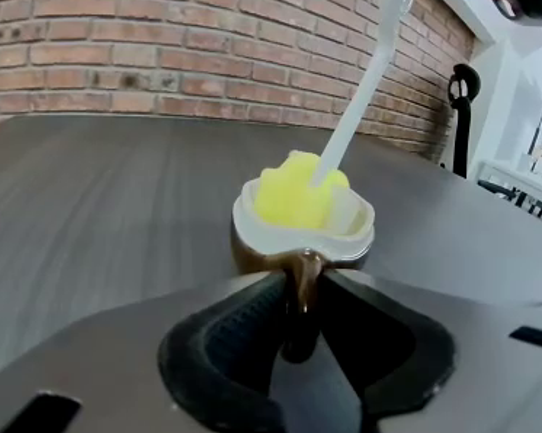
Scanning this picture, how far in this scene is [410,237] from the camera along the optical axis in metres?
0.240

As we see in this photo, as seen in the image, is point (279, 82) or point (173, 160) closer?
point (173, 160)

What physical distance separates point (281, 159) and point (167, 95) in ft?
1.189

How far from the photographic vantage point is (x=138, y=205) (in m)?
0.221

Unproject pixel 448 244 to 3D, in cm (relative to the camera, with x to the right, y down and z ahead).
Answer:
(22.2, 4.8, 23.2)

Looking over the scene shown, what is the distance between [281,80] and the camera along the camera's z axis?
55.7 centimetres

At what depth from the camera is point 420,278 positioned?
0.187 m

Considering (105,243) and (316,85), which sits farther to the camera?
(316,85)

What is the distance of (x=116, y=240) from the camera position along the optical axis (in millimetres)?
178

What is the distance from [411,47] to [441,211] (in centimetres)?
78.5

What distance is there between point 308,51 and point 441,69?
0.762 m

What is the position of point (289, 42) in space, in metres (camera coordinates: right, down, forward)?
(0.041, -0.487, 0.493)

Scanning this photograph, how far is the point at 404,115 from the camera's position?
31.04 inches

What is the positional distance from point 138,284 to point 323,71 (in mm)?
704

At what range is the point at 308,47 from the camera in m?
0.514

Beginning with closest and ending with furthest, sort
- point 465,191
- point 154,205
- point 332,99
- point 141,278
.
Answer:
point 141,278 → point 154,205 → point 465,191 → point 332,99

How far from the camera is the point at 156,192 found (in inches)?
9.73

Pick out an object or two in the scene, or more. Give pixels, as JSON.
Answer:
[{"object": "cup", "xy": [304, 227]}, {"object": "table", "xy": [39, 214]}, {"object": "brush", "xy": [361, 89]}]
